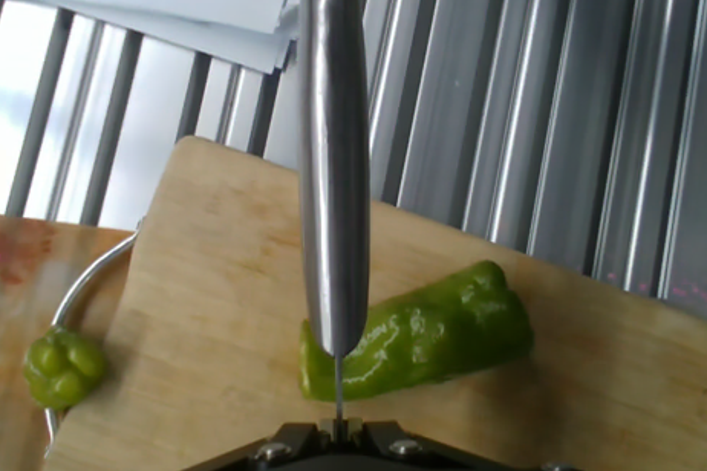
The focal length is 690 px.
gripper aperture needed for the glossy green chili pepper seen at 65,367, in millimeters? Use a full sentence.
In reality, the glossy green chili pepper seen at 65,367 is 37 millimeters wide.
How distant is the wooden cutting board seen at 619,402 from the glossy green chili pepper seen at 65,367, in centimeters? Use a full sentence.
A string stretched from the glossy green chili pepper seen at 65,367 to the wooden cutting board seen at 619,402 would measure 28.1 centimeters.
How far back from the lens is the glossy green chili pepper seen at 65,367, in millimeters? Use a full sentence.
The glossy green chili pepper seen at 65,367 is at a depth of 332 millimeters.
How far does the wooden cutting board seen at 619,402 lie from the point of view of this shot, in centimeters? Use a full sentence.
In this image, the depth of the wooden cutting board seen at 619,402 is roughly 36.6 centimeters.
